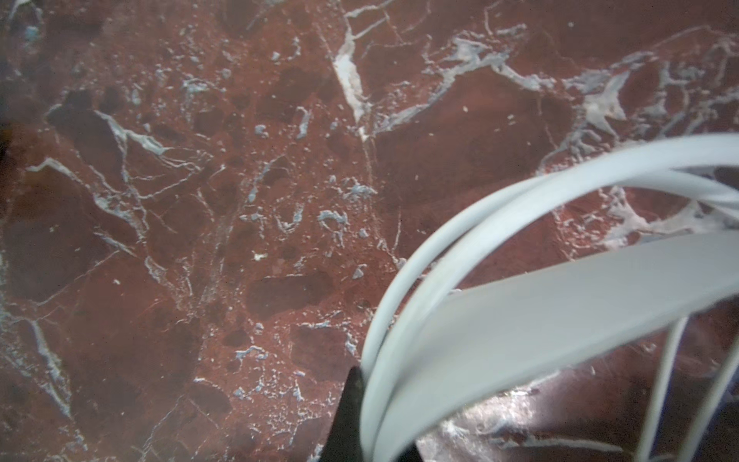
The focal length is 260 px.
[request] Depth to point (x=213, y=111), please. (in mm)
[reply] 151
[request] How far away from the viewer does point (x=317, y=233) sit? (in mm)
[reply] 144
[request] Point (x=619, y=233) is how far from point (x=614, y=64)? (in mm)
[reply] 72
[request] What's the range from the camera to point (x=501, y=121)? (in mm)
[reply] 127
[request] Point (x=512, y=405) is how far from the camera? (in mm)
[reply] 131
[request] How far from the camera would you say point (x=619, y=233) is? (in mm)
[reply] 121
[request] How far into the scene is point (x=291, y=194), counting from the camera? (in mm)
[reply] 145
